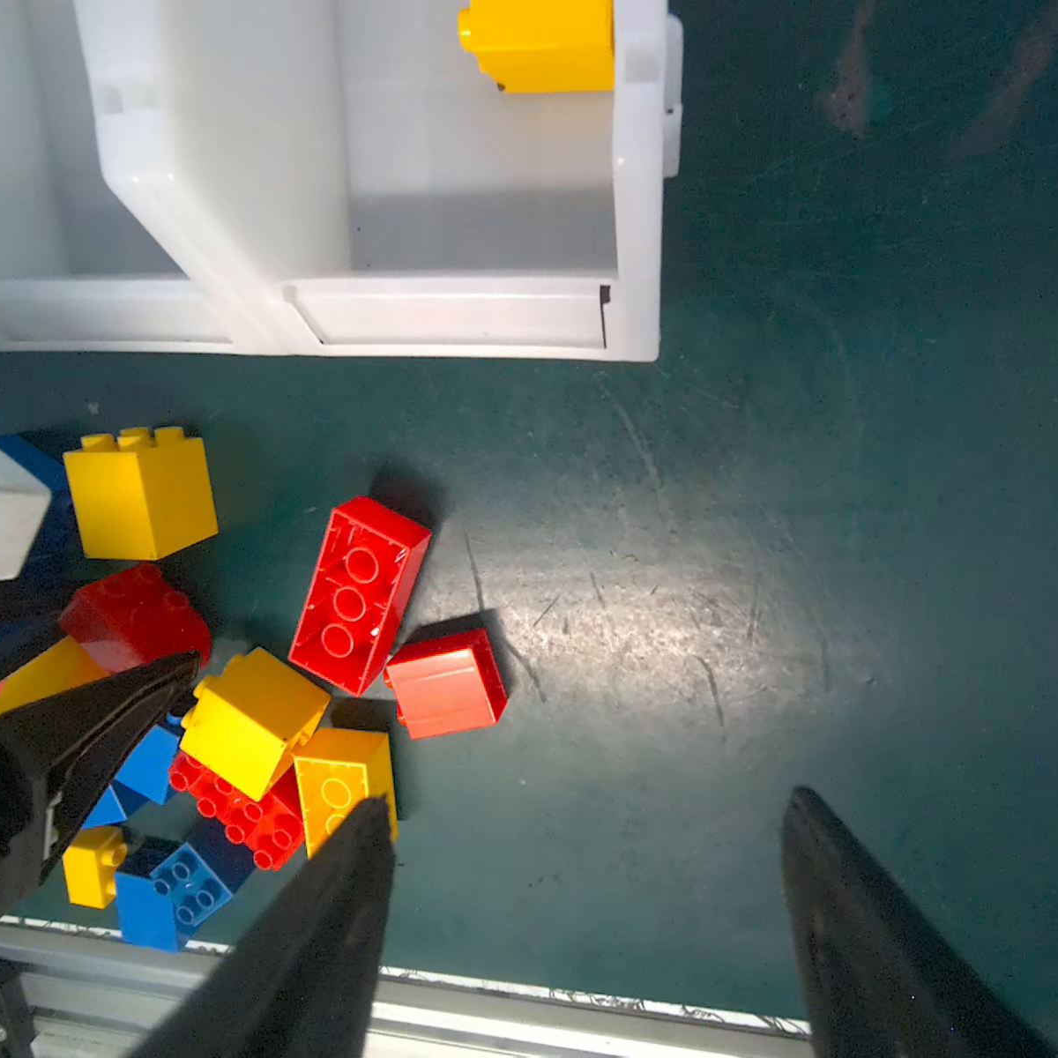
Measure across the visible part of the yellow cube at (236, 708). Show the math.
Physical size ~ 4.4 cm
Opposite edges: (199, 683), (294, 749)
Apparent size = sqrt((294 - 199)**2 + (749 - 683)**2) = 116 px
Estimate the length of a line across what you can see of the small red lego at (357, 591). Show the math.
Physical size ~ 6.8 cm
Opposite edges: (327, 680), (387, 509)
Apparent size = sqrt((387 - 327)**2 + (680 - 509)**2) = 181 px
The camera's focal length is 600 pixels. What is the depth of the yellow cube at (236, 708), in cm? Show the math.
Distance from the camera = focal length * physical size / apparent size = 600 * 4.4 / 116 = 22.8 cm
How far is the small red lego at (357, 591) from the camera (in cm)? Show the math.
Distance from the camera = focal length * physical size / apparent size = 600 * 6.8 / 181 = 22.5 cm
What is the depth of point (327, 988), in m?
0.076
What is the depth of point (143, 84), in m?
0.134
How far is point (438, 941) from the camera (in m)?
0.279
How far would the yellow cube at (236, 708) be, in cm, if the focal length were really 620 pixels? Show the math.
Distance from the camera = focal length * physical size / apparent size = 620 * 4.4 / 116 = 23.5 cm
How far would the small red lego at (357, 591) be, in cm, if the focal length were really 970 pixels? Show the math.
Distance from the camera = focal length * physical size / apparent size = 970 * 6.8 / 181 = 36.4 cm
